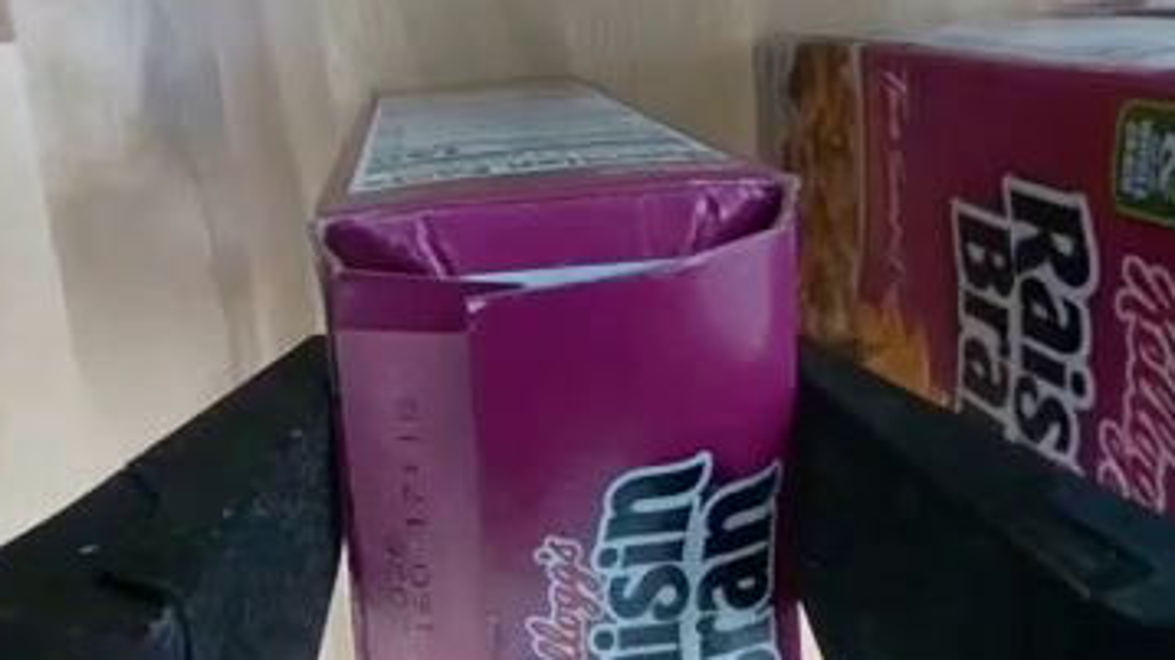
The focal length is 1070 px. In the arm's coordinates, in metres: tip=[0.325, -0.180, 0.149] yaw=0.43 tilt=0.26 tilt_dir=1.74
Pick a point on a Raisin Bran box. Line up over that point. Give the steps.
Raisin Bran box: at (566, 444)
Going straight down, the gripper lands at: (581, 393)
Gap right in the image ~ -0.005 m
Gap up in the image ~ 0.002 m
Image right, in the arm's axes = (cos(yaw), sin(yaw)) = (cos(0.43), sin(0.43)) = (0.909, 0.417)
Image up, in the arm's axes = (-sin(yaw), cos(yaw)) = (-0.417, 0.909)
Move = gap right * image right + gap up * image up = -0.005 * (0.909, 0.417) + 0.002 * (-0.417, 0.909) = (-0.005, 0.000) m
Target = tip + move = (0.325, -0.180) + (-0.005, 0.000) = (0.320, -0.180) m
Length of the move = sqrt((-0.005)**2 + 0.000**2) = 0.005 m
Lined up already (within 0.02 m)? 0.005 < 0.02, so yes
